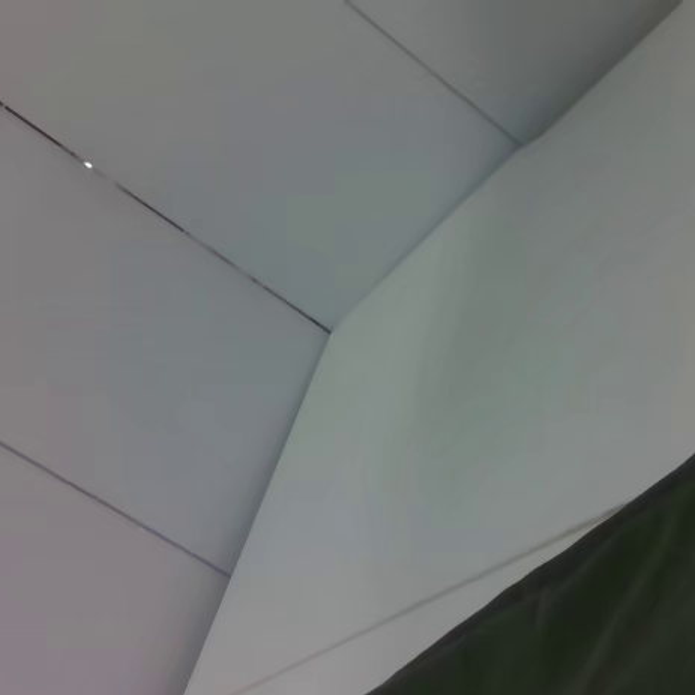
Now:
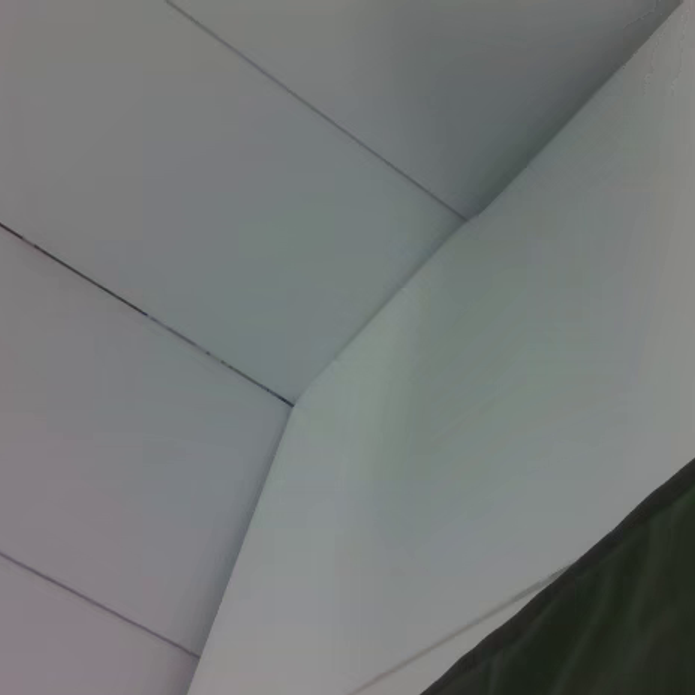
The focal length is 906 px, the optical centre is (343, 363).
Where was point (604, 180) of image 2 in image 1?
[678, 106]
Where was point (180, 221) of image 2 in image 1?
[225, 136]
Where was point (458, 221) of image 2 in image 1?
[513, 146]
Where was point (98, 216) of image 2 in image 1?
[141, 128]
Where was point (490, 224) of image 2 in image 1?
[548, 150]
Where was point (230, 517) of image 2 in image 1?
[264, 440]
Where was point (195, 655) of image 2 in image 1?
[226, 573]
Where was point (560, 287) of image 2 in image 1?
[625, 217]
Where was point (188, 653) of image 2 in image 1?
[218, 571]
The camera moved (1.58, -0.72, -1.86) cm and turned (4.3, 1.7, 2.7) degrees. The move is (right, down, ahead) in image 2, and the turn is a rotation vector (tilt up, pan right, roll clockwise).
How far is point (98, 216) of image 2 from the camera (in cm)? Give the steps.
Match in image 1: (141, 128)
Lens distortion: small
With the camera's turn undone = (141, 128) rotated by (-4.3, -1.7, -2.7) degrees = (107, 208)
Shift in x = 107 − 98 = 9 px, too small to triangulate
Depth ≈ 113.8 cm
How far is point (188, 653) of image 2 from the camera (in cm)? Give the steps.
Match in image 1: (218, 571)
Lens distortion: small
With the camera's turn undone = (218, 571) rotated by (-4.3, -1.7, -2.7) degrees = (199, 652)
Shift in x = 199 − 188 = 11 px
Pixels from centre = 199 − 343 = -144 px
Depth = (focal length × move right − pixels from centre × move ahead) ÷ shift = (906 × 1.58 − (-144) × (-1.86)) ÷ 11 = (1431.48 − 267.84) ÷ 11 = 1163.64 ÷ 11 = 105.8 cm
